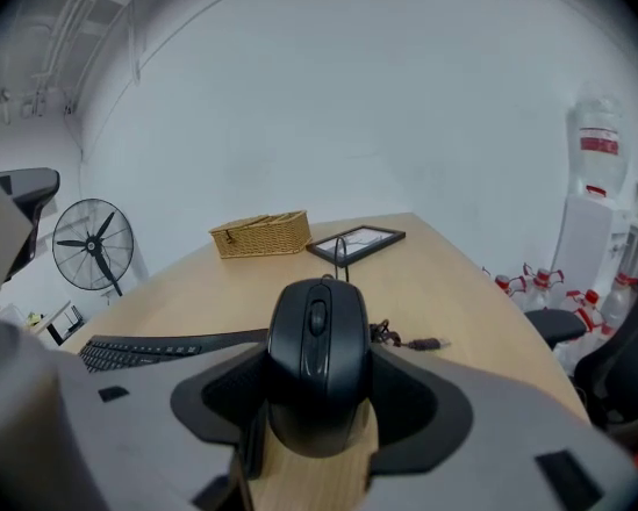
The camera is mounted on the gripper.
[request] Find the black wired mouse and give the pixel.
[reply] [317, 357]
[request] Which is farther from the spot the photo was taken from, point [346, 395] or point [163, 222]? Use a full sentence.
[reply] Of point [346, 395] and point [163, 222], the more distant from the viewpoint is point [163, 222].
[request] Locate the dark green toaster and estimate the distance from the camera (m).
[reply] This image doesn't seem to have a dark green toaster in it.
